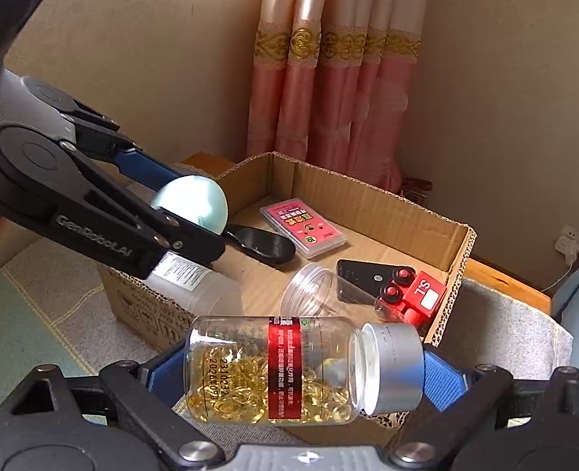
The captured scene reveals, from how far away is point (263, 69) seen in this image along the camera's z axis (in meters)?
0.56

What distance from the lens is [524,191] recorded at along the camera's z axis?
1.03 metres

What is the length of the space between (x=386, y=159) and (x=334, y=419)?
914mm

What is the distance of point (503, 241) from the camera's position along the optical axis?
1.15 m

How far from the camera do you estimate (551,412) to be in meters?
0.06

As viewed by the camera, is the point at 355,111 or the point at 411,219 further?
the point at 355,111

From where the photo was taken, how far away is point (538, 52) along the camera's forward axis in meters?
0.80

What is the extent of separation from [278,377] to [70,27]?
434 mm

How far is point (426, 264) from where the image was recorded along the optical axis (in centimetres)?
38.5

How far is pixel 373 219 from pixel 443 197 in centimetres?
92.3

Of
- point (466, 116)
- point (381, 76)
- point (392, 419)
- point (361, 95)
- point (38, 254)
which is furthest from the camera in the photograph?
point (466, 116)

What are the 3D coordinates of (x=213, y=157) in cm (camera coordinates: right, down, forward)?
(-11.9, -12.3, 56.1)

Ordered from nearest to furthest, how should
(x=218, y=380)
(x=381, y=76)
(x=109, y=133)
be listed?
(x=218, y=380)
(x=109, y=133)
(x=381, y=76)

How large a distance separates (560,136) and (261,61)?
93.4 centimetres

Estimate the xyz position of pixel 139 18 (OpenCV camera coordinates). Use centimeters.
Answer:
(-20.0, -28.8, 39.5)

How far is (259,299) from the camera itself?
1.039ft

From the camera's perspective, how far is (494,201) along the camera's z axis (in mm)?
1103

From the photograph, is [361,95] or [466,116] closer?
[361,95]

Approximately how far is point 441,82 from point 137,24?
0.94 m

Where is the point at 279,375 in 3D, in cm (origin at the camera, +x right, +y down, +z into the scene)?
(-0.3, 4.4, 11.1)

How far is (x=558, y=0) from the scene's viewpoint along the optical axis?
678 mm

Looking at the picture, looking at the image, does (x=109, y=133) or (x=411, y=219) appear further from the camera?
(x=411, y=219)

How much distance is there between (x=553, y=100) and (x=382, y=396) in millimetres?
1152
